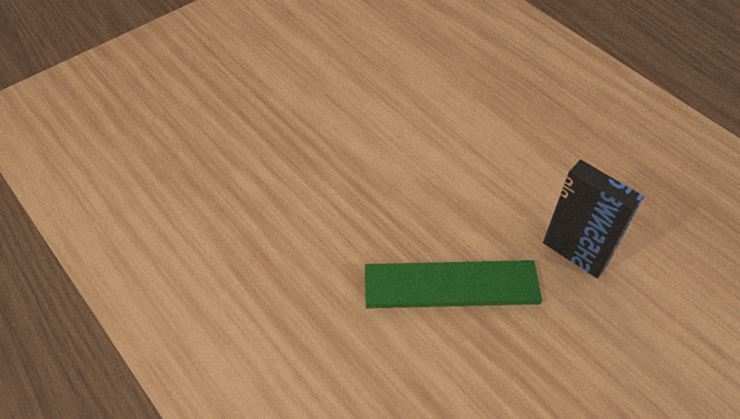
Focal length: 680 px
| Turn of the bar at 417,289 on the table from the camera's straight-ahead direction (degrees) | 89° |
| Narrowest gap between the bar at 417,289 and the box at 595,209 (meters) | 0.018 m |
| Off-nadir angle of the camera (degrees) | 36° |
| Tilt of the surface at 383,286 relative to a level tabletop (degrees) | 0° |
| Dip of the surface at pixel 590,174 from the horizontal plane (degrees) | 0° |
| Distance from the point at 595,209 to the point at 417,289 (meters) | 0.119 m |
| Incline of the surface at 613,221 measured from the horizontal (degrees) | 90° |
